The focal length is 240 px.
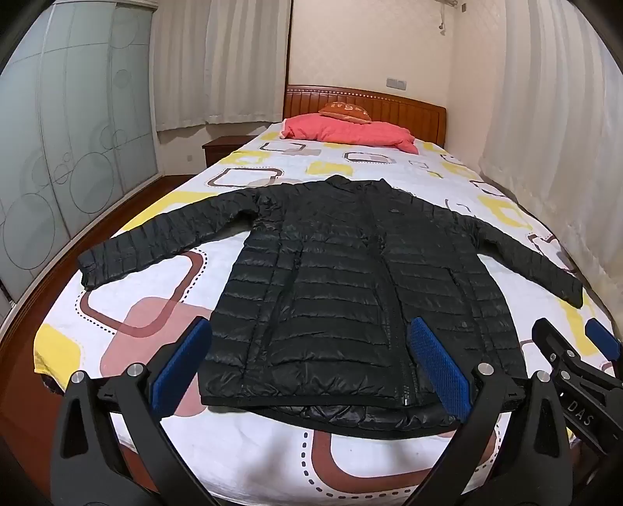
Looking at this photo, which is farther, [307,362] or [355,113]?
[355,113]

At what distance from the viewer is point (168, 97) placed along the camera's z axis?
1.58m

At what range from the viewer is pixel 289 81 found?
5.296 feet

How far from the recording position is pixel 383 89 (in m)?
1.58

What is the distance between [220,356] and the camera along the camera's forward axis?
250 mm

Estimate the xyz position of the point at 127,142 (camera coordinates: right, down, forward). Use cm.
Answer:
(-164.8, -98.6, 151.0)

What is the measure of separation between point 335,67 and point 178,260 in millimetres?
1921

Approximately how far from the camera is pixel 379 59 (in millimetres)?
1422

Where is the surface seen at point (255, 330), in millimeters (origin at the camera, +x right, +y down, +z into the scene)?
(-72, 100, 293)

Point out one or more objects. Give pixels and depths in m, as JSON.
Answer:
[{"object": "black quilted jacket", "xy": [335, 288], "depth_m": 0.347}, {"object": "bed", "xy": [129, 311], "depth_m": 0.298}, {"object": "headboard", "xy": [405, 113], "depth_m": 1.618}]

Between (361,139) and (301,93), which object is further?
(301,93)

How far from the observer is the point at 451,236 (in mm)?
519

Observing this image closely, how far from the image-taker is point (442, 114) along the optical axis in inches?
61.54

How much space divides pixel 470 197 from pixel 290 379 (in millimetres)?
962

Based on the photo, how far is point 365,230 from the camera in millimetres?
502

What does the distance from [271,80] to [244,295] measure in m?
1.86

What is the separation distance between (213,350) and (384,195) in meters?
0.60

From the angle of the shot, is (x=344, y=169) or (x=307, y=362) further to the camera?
(x=344, y=169)
